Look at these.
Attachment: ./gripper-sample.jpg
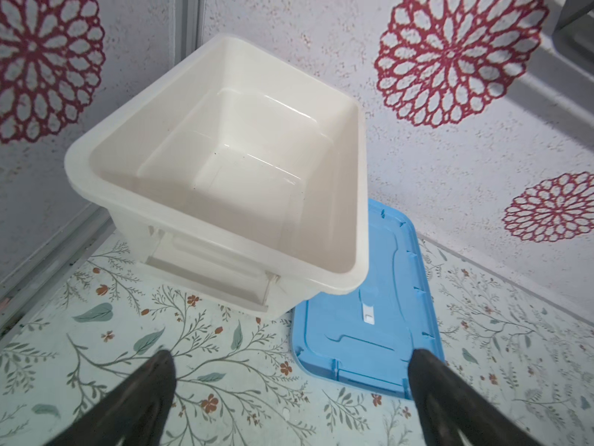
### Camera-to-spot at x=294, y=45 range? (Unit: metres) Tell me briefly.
0.405 m or so.

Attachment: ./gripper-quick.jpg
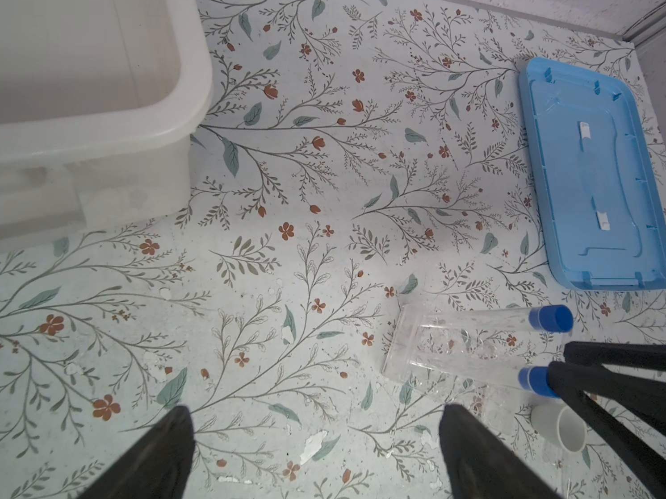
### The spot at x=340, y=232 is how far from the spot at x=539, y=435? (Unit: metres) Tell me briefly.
0.329 m

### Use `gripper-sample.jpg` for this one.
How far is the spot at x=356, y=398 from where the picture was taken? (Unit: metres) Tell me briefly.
It's about 0.318 m away.

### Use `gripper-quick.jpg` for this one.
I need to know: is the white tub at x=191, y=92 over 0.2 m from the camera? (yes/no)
No.

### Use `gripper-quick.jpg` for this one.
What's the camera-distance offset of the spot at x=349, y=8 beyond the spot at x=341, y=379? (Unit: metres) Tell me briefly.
About 0.094 m.

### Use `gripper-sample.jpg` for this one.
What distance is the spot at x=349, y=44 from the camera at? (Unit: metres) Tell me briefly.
Maybe 0.387 m.

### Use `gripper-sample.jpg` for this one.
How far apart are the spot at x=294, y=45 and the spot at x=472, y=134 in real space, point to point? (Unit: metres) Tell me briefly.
Straight line: 0.335 m.

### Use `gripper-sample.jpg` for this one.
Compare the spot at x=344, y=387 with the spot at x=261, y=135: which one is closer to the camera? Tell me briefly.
Should be the spot at x=344, y=387.

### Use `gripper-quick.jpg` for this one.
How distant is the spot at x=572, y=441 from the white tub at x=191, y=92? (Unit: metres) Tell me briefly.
roughly 0.467 m

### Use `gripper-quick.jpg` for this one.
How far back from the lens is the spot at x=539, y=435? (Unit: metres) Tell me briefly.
The spot at x=539, y=435 sits about 0.365 m away.

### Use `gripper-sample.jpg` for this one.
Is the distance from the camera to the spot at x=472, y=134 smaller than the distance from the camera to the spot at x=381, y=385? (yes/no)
No.

